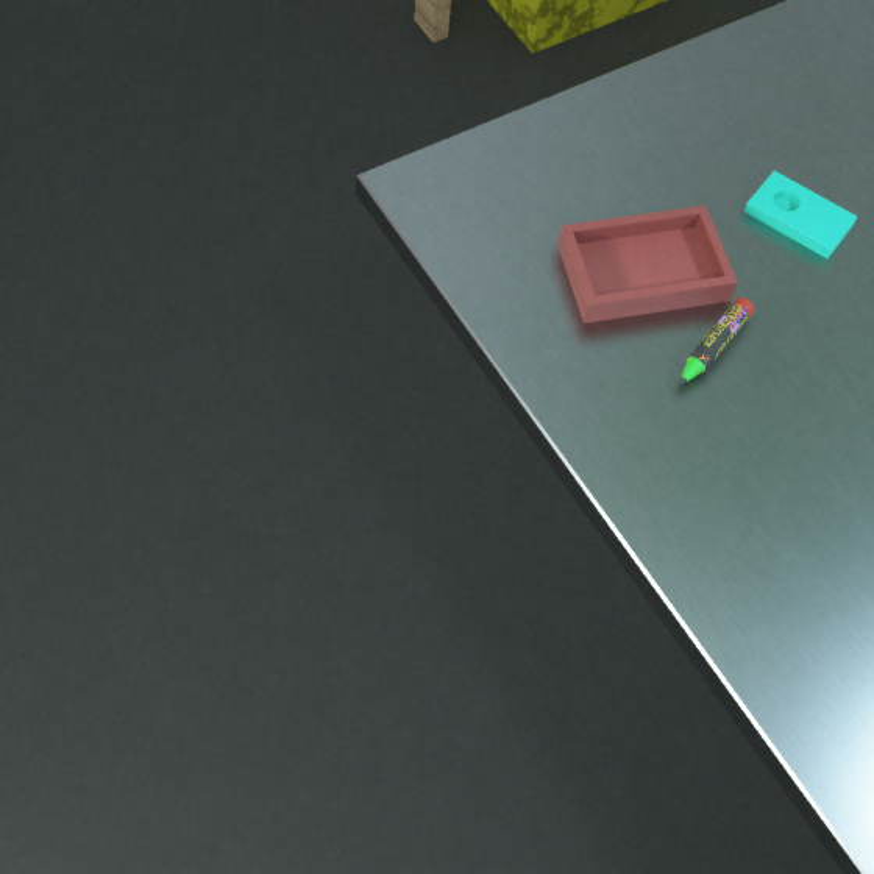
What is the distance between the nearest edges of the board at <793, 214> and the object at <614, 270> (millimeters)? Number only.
46
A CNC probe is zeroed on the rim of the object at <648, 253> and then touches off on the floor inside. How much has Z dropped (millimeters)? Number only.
18
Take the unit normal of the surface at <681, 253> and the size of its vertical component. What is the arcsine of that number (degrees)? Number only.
90
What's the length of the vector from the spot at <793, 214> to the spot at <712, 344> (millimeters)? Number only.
172
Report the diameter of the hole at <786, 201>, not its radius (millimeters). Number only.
24
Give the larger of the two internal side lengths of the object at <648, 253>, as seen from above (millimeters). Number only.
115
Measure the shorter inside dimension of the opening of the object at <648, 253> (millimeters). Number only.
69
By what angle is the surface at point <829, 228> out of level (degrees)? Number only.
0
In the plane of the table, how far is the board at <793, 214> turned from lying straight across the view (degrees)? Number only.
37
